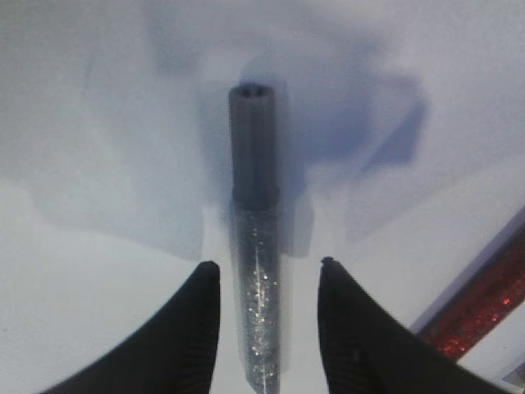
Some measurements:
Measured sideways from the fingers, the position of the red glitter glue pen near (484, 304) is 7.5 cm right.
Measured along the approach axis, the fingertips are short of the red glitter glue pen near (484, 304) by 1.8 cm.
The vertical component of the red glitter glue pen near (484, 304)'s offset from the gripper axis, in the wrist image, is 1.8 cm down.
